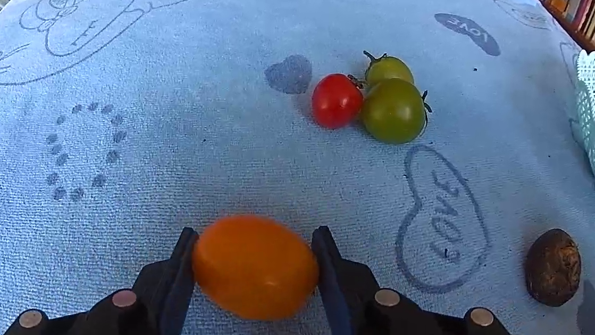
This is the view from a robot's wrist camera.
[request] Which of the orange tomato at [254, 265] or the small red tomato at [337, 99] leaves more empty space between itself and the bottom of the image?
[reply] the small red tomato
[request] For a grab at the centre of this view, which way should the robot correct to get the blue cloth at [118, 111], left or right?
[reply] left
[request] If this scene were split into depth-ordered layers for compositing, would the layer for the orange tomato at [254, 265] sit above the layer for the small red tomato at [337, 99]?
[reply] yes
